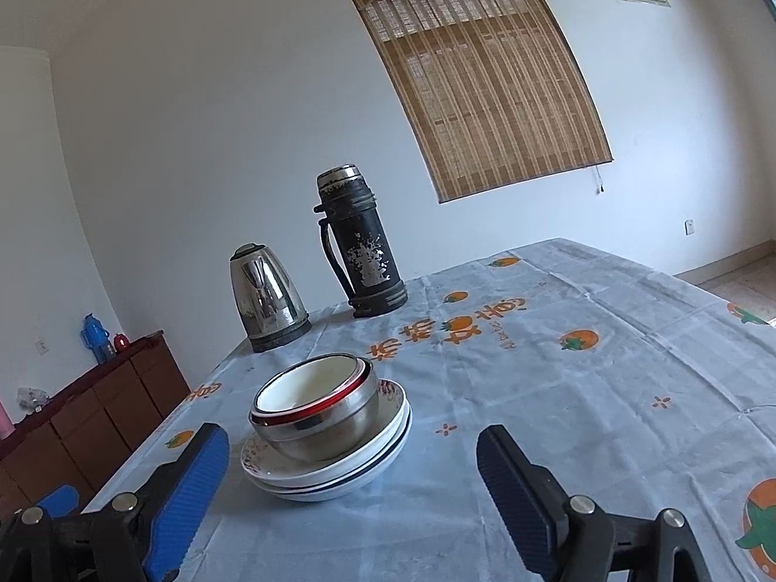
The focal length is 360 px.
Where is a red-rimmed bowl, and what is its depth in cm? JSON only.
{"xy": [312, 411], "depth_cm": 28.2}
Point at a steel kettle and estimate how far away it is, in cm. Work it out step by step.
Pixel: (270, 305)
Edge pixels: (237, 305), (292, 283)
Size in the image = sqrt((292 - 237)**2 + (305 - 283)**2) = 59 px
True size ~ 14.5 cm
Distance from the camera = focal length * true size / size in the image = 360 * 14.5 / 59 = 88.5 cm
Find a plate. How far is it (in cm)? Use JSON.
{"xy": [260, 459], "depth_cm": 34.7}
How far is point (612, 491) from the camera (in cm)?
19.0
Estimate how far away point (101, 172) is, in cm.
214.4
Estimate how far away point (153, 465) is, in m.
0.470
